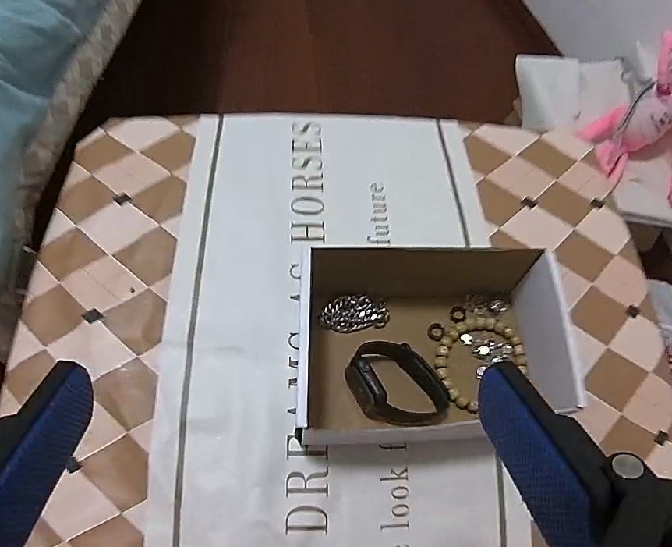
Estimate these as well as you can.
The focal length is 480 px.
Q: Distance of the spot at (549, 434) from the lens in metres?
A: Around 0.087 m
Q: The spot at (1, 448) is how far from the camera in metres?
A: Around 0.070 m
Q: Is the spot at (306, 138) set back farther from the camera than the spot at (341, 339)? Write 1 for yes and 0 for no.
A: 1
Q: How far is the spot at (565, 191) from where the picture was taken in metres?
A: Around 0.445 m
